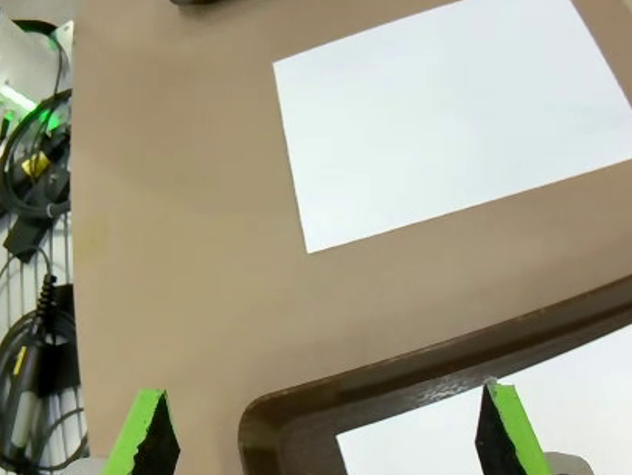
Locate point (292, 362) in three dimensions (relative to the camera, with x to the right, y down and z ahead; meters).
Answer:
(-0.018, 0.097, 0.429)

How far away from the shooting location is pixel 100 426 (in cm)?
46.3

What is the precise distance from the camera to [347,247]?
44.8 centimetres

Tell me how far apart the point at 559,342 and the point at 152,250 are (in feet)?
1.178

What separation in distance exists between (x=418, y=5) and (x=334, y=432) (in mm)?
400

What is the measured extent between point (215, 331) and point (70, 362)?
0.316 meters

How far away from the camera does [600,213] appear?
0.392 meters

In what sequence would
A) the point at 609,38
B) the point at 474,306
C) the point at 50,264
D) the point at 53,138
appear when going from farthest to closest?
1. the point at 53,138
2. the point at 50,264
3. the point at 609,38
4. the point at 474,306

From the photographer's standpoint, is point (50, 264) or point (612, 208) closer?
point (612, 208)

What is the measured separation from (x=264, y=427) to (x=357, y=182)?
21.2 cm

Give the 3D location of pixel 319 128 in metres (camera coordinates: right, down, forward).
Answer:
(0.003, -0.098, 0.496)

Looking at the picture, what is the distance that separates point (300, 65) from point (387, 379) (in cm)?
31.0

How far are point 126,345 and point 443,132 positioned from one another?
0.336m

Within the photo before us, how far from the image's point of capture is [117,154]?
22.24 inches

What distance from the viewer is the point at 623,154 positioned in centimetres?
40.1

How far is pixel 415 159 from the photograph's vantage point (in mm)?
456

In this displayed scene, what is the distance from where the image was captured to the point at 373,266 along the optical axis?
436 millimetres

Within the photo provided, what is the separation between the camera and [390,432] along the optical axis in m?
0.383

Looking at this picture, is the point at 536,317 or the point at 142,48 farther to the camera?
the point at 142,48

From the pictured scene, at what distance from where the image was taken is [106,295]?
508mm

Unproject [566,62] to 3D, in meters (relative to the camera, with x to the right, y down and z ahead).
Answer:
(0.220, -0.154, 0.443)

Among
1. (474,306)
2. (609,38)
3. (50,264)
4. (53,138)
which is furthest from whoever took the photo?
(53,138)
